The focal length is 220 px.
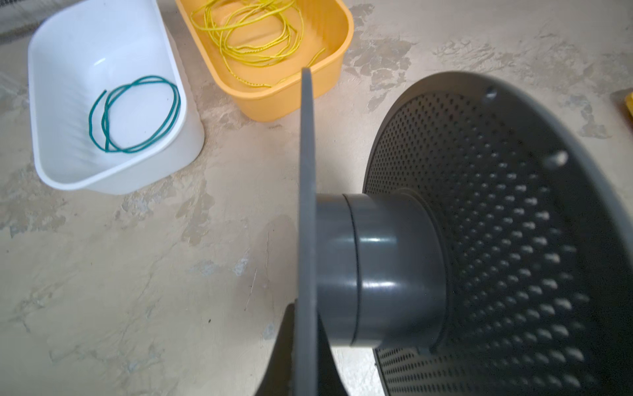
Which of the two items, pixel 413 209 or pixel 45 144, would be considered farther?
pixel 45 144

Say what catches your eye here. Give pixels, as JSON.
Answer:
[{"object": "grey reel", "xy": [376, 270]}]

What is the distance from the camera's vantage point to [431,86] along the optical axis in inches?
4.23

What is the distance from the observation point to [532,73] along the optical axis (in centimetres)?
28.0

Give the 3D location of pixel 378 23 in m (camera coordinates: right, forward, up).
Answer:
(0.109, 0.322, 0.229)

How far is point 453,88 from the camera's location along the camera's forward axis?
9.4 cm

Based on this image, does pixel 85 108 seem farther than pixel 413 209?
Yes

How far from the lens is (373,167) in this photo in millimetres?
161

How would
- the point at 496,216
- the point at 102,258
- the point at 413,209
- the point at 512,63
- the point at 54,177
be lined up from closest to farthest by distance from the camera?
1. the point at 496,216
2. the point at 413,209
3. the point at 54,177
4. the point at 102,258
5. the point at 512,63

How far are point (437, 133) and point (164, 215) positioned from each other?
0.288 m

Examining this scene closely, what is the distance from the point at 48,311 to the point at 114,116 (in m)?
0.234

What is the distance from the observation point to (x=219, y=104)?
1.001 ft

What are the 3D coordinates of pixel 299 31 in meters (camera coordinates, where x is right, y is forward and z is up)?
(-0.007, 0.325, 0.220)

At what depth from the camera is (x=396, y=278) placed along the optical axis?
97mm

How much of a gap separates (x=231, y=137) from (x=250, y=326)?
0.209m

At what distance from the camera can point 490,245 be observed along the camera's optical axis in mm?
74

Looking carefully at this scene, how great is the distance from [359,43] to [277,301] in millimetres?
333

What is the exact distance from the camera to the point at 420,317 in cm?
9.7
